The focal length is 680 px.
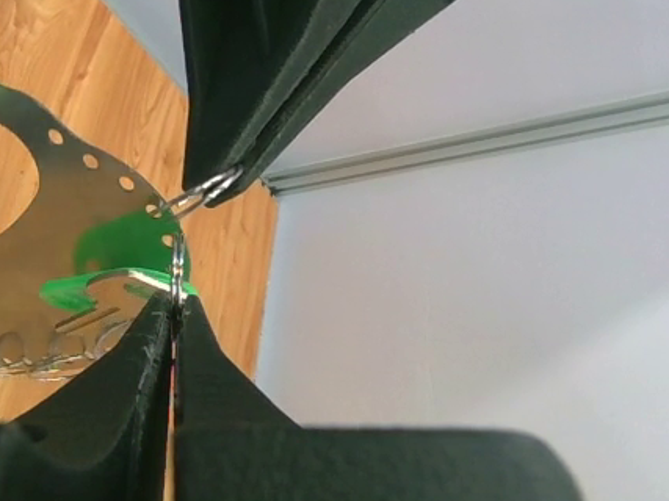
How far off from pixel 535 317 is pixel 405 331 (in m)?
0.159

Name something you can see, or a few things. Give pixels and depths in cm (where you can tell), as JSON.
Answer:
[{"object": "small wire ring", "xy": [210, 188]}, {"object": "green key", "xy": [71, 291], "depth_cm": 15.3}]

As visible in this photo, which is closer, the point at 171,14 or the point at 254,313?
the point at 171,14

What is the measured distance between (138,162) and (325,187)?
403 mm

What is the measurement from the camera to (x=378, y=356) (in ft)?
3.064

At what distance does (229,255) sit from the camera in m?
0.940

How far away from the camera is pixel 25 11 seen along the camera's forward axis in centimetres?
62.4

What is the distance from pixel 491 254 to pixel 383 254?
0.487ft

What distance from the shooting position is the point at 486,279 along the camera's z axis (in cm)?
93.4

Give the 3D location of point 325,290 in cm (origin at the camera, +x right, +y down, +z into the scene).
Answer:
(-1.8, 5.8, 101.5)

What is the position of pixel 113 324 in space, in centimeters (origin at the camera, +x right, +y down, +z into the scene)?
(-5.2, 1.8, 15.3)

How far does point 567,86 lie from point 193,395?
936mm

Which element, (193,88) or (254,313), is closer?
(193,88)

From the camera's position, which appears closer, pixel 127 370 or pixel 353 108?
pixel 127 370

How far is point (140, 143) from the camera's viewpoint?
2.552ft

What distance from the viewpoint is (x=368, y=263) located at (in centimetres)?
100.9

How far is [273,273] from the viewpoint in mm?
1059

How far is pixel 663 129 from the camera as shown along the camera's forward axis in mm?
950
